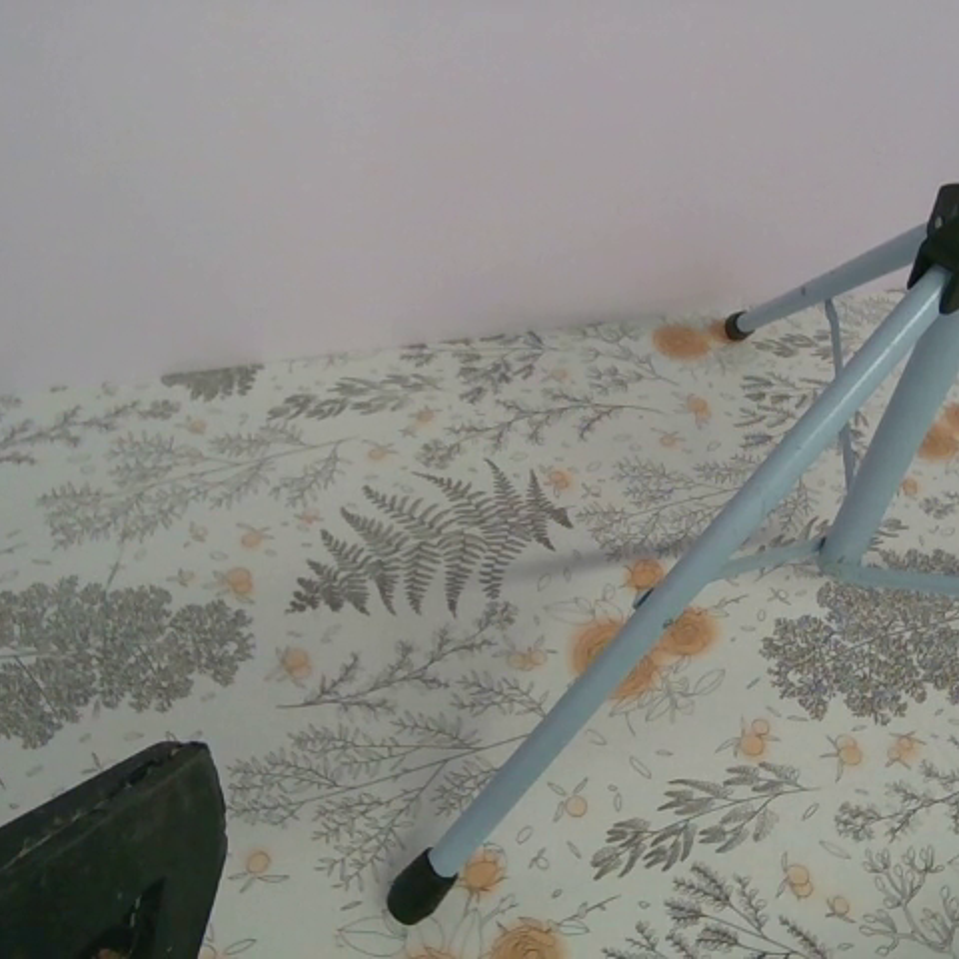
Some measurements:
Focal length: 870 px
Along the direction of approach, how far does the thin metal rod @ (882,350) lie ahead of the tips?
0.211 m.

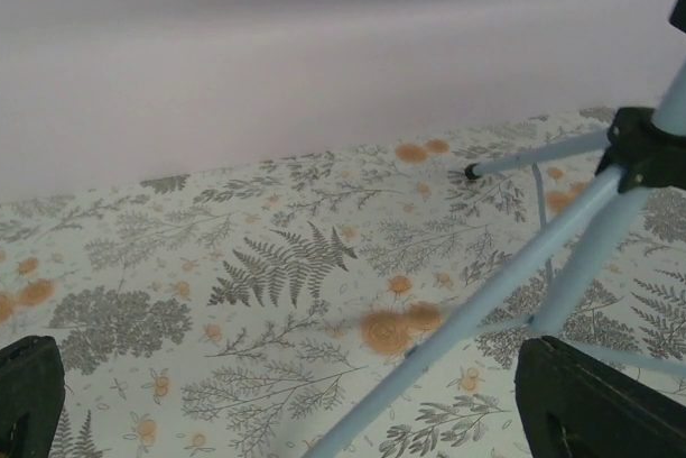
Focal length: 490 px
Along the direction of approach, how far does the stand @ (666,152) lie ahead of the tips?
0.157 m.

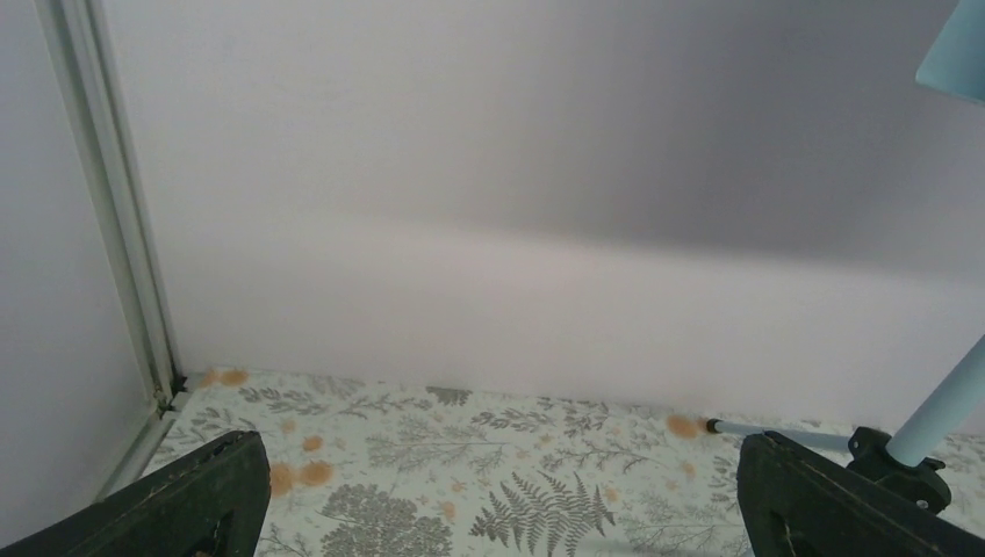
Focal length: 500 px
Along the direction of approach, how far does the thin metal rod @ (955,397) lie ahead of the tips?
0.172 m.

